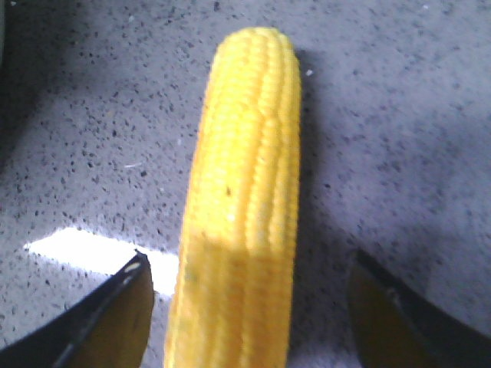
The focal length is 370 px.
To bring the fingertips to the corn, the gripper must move 0 centimetres left, 1 centimetre up and 3 centimetres forward.
